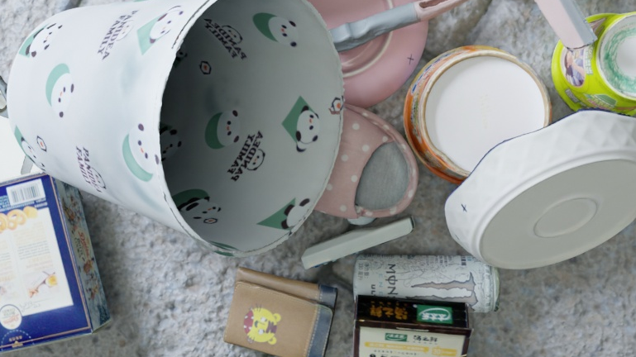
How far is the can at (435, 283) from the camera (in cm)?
79.1
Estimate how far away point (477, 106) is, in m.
0.698
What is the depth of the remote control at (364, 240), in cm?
80.5
